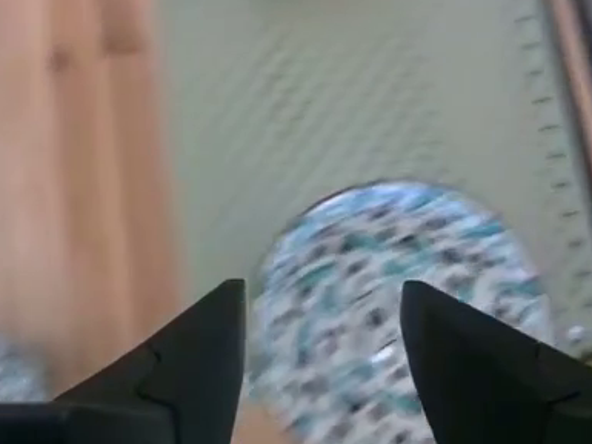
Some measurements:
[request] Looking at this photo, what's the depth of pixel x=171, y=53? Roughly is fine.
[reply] Roughly 0.42 m
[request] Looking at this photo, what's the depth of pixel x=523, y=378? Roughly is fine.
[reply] Roughly 0.07 m
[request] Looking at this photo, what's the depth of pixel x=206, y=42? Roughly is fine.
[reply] Roughly 0.42 m
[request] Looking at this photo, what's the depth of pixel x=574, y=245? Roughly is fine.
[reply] Roughly 0.41 m
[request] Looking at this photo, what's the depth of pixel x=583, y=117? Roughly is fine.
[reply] Roughly 0.42 m
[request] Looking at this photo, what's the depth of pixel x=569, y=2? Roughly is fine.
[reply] Roughly 0.44 m
